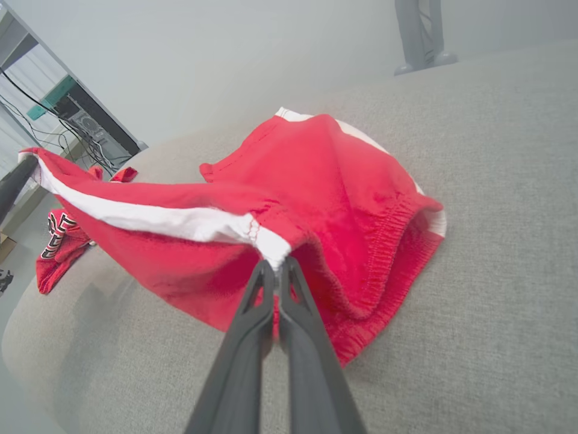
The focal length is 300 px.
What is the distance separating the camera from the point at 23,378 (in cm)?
33.9

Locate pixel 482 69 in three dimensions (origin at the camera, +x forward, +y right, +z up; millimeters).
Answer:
(304, 188, 143)

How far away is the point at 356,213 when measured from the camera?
0.20 meters

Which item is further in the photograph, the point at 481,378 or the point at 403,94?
the point at 403,94

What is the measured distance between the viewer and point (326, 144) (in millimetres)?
273

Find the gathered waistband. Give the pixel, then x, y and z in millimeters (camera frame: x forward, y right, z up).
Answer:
(387, 240), at (182, 59, -15)

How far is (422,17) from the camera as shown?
21.75 inches

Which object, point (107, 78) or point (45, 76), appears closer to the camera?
point (107, 78)

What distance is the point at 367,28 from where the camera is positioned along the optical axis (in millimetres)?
580

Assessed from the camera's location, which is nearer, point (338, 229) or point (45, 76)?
point (338, 229)

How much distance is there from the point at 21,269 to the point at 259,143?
174.1 cm

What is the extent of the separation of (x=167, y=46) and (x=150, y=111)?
0.826 ft

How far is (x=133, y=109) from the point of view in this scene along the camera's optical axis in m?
0.95

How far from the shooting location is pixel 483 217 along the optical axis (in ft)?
0.64

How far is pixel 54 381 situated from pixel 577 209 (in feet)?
1.61

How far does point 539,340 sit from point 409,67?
23.33 inches

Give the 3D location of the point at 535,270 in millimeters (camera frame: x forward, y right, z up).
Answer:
(164, 135, -30)

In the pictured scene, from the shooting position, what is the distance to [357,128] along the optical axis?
32.0 cm
